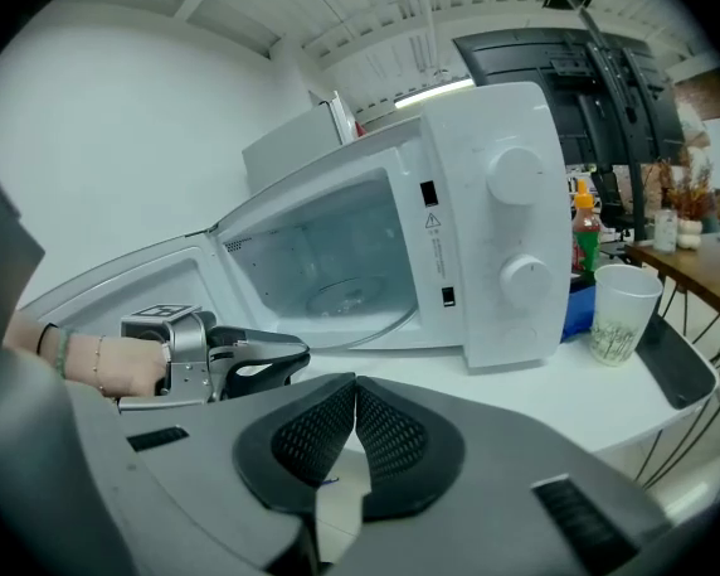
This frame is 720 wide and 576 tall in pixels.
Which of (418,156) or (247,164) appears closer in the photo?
(418,156)

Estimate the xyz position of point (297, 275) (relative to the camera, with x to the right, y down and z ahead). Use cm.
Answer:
(-15.5, -3.1, 46.1)

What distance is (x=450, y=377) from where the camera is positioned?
19.9 cm

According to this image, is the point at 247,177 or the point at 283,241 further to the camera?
the point at 247,177

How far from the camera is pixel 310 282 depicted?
0.495 metres

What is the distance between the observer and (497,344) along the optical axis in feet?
0.519

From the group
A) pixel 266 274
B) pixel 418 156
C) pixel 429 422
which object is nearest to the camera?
pixel 429 422

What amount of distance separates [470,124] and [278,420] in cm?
19.8

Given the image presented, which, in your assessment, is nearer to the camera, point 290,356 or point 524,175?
point 524,175

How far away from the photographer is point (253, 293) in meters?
0.325

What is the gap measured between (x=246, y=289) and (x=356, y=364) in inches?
9.04

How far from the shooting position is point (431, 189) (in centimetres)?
15.3

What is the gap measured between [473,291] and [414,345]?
0.367ft

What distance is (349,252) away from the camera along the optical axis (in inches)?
19.69

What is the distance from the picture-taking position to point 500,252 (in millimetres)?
126

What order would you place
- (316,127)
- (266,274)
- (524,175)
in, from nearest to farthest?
1. (524,175)
2. (266,274)
3. (316,127)

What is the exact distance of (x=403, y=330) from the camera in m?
0.229

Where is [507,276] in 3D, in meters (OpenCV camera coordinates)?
(0.109, -0.008, 0.120)

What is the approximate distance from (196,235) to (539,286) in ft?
1.363

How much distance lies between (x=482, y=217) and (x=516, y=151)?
0.051 m

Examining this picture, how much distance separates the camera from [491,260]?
0.131 metres

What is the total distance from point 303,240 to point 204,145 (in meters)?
0.867

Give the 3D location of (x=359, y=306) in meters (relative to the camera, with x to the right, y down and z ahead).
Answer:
(-0.001, 0.033, 0.334)
